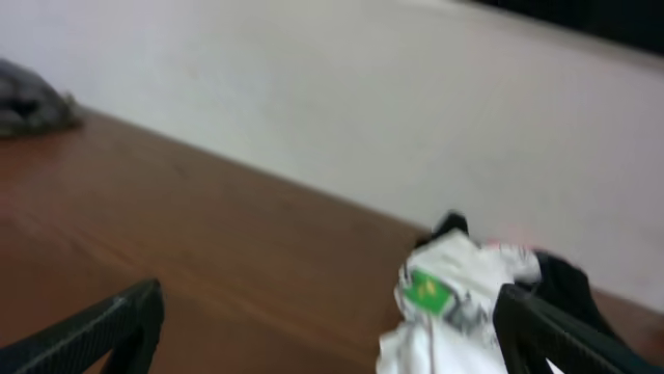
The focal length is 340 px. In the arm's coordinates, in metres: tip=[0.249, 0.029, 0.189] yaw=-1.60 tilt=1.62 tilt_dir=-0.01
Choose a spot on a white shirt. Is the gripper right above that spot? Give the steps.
White shirt: pixel (457, 292)
Going straight down, the gripper lands: below the picture
Offset right in the picture ≈ 0.174 m
Offset up in the picture ≈ 0.226 m
Picture right, in the arm's axes = (cos(yaw), sin(yaw)) = (cos(-1.60), sin(-1.60)) = (-0.029, -1.000)
Picture up, in the arm's axes = (-sin(yaw), cos(yaw)) = (1.000, -0.029)
Move = offset right × picture right + offset up × picture up = 0.174 × (-0.029, -1.000) + 0.226 × (1.000, -0.029) = (0.221, -0.181) m
Target = tip + move = (0.249, 0.029) + (0.221, -0.181) = (0.470, -0.152) m
Length of the move = √(0.221² + (-0.181)²) = 0.286 m
Lined up (within 0.02 m)? 0.286 ≥ 0.02, so no
